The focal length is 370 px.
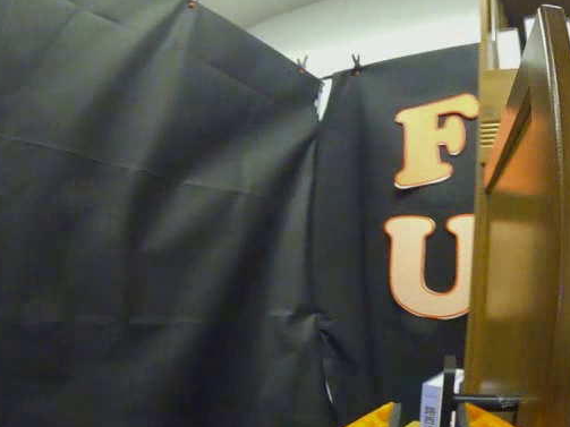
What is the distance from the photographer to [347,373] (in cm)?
102.7

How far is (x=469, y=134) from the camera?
888 millimetres

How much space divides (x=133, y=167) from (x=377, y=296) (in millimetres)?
779

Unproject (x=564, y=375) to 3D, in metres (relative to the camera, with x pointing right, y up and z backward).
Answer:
(0.096, -0.071, -0.091)

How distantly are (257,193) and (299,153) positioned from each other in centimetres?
25.1

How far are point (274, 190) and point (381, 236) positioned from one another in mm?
360

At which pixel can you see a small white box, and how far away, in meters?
[430, 425], 0.601 meters

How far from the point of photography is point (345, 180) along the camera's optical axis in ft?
3.770

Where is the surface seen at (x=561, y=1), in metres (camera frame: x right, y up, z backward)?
(0.512, 0.540, -0.478)

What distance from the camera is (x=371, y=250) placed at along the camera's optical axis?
1061 millimetres

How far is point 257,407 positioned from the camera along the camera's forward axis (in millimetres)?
940

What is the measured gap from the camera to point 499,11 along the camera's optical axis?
51.5 cm

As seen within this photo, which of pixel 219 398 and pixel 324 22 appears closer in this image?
pixel 219 398

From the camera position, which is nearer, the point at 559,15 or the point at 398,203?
the point at 559,15

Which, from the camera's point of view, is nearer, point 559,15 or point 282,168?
point 559,15

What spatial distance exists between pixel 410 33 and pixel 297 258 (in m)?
1.718

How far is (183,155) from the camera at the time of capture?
87.8 centimetres

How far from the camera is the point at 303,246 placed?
1.134 m
